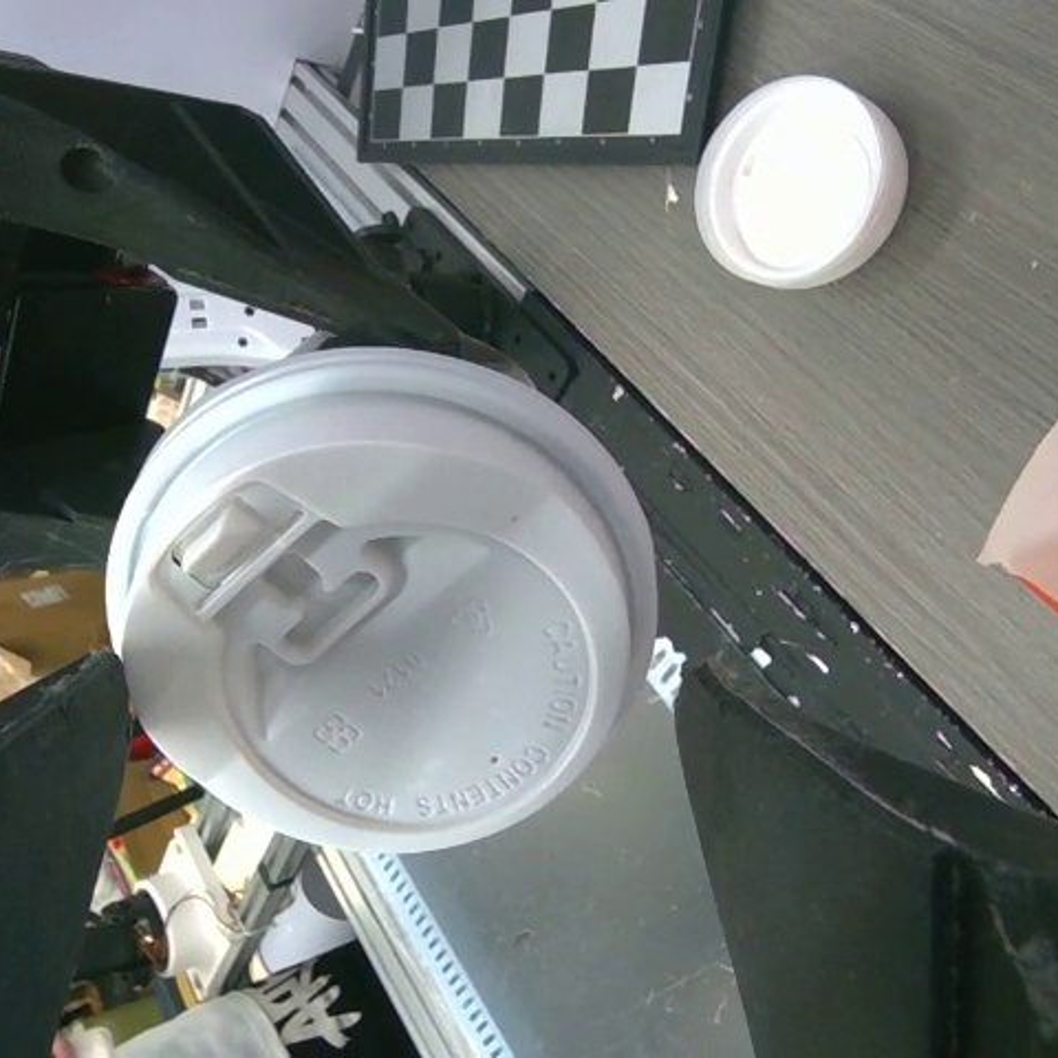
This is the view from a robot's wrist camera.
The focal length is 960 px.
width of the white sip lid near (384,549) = 8.4 centimetres
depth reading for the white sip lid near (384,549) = 14.0 centimetres
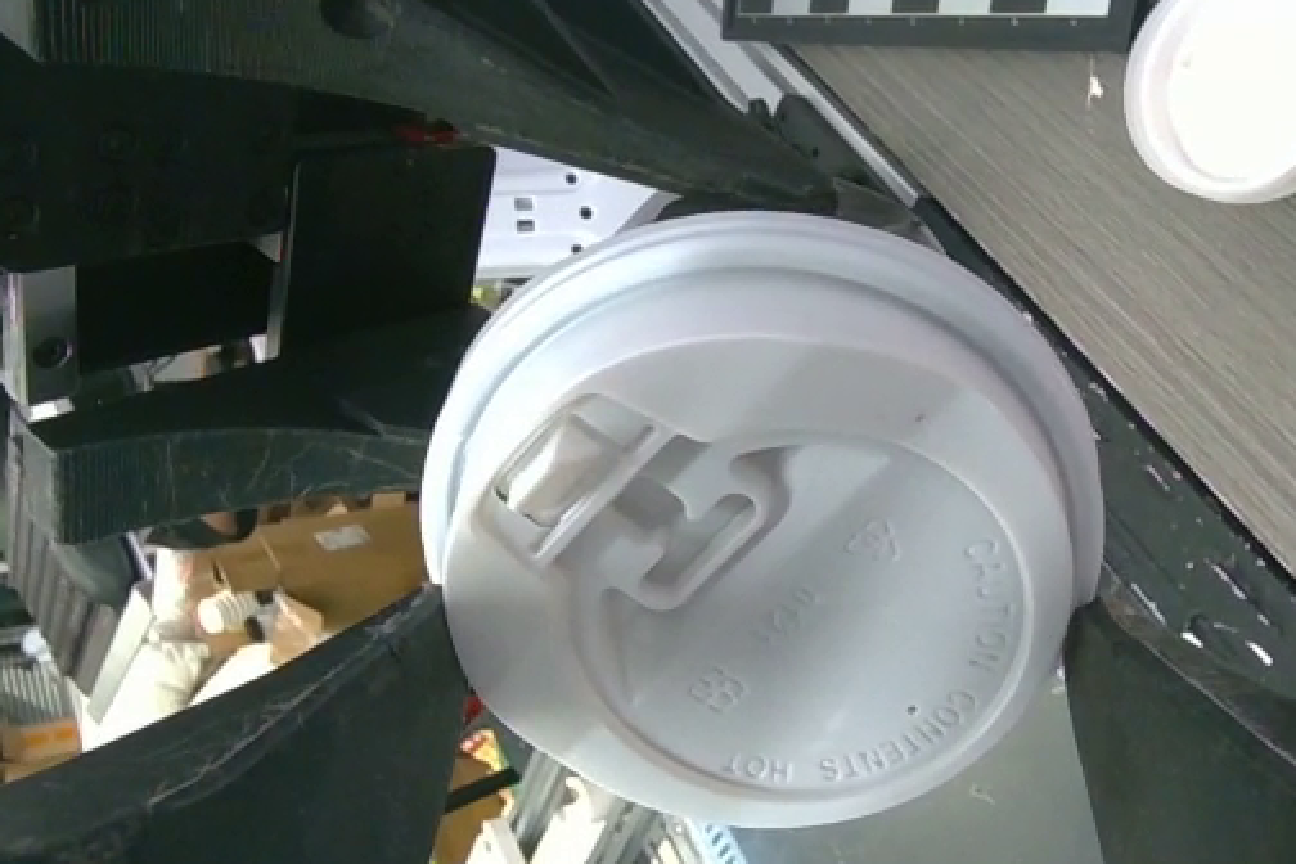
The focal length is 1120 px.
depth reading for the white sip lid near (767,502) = 13.2 centimetres
